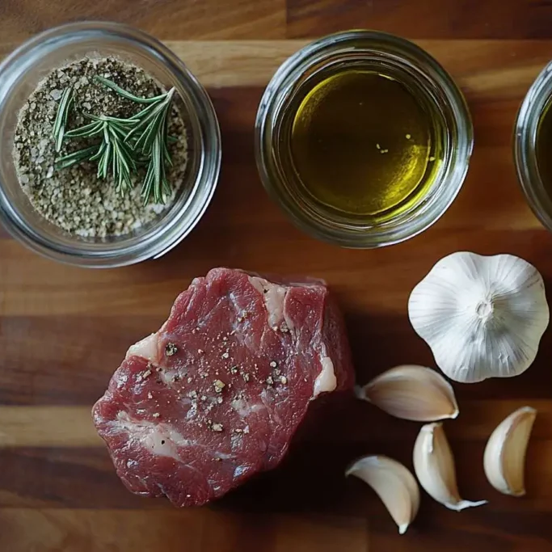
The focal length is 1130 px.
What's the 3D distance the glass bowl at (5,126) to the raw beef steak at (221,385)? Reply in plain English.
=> About 134 millimetres, straight-line.
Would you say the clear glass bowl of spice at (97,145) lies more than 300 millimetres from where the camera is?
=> Yes
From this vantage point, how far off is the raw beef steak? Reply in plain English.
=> Roughly 434 millimetres from the viewpoint.
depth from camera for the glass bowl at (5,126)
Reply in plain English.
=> 444 millimetres from the camera.
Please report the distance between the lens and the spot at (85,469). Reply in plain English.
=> Depth: 468 millimetres.
